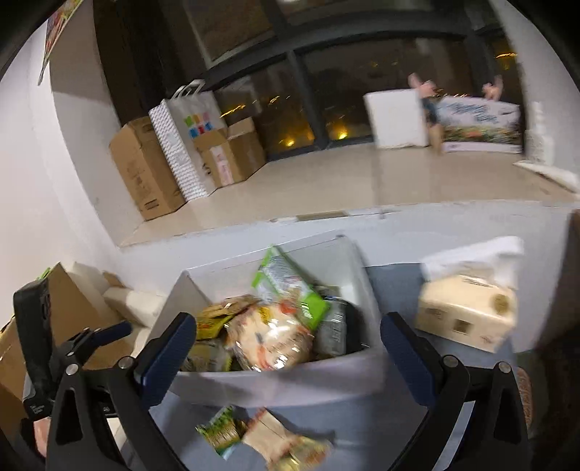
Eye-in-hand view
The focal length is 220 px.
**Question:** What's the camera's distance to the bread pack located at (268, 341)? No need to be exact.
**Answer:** Along the camera's viewing axis, the bread pack located at (268, 341) is 222 millimetres out.

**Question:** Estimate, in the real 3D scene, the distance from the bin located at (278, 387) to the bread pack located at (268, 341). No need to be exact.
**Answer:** The bin located at (278, 387) and the bread pack located at (268, 341) sit about 52 millimetres from each other.

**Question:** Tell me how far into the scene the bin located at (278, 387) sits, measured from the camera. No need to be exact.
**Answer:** The distance from the camera to the bin located at (278, 387) is 191 millimetres.

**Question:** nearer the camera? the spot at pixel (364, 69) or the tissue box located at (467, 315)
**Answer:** From the camera's viewpoint, the closer of the spot at pixel (364, 69) and the tissue box located at (467, 315) is the tissue box located at (467, 315).

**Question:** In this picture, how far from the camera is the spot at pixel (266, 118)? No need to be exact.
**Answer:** The z-distance from the camera to the spot at pixel (266, 118) is 804 millimetres.

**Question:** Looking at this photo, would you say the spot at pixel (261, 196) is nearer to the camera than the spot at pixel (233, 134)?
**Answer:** yes

